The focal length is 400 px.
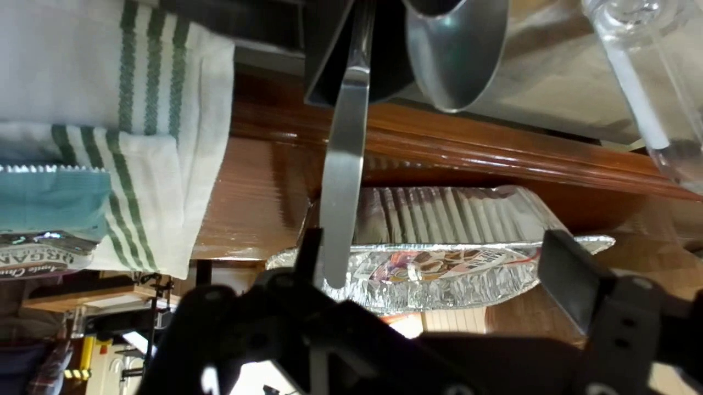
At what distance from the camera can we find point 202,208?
31.2 cm

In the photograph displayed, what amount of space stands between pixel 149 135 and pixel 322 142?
0.100 m

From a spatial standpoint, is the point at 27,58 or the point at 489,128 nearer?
the point at 27,58

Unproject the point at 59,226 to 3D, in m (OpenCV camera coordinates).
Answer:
(-0.153, 0.014, 0.209)

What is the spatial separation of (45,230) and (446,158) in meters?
0.251

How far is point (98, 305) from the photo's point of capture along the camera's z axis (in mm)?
2018

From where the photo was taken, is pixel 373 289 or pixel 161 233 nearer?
pixel 161 233

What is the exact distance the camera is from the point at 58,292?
188.2 cm

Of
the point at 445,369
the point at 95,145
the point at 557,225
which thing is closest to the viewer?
the point at 445,369

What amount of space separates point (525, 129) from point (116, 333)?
232.6cm

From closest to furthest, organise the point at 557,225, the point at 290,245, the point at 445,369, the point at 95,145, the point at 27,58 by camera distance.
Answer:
the point at 445,369 → the point at 27,58 → the point at 95,145 → the point at 557,225 → the point at 290,245

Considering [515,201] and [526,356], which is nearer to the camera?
[526,356]

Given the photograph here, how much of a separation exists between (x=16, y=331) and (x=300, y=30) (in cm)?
265.4

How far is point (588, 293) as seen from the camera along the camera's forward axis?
128 millimetres

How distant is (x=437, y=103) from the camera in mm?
151

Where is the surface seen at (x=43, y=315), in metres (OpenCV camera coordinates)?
(-1.645, 0.621, 2.142)

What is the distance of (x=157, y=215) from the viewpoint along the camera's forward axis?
0.296m

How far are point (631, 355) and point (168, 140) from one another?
0.721ft

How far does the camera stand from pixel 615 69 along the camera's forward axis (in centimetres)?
33.5

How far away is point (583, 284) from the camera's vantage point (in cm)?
13.0

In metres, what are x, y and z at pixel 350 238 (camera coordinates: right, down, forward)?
(-0.002, 0.024, 0.243)

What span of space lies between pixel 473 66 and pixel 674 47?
0.284 m

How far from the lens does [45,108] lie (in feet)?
0.633
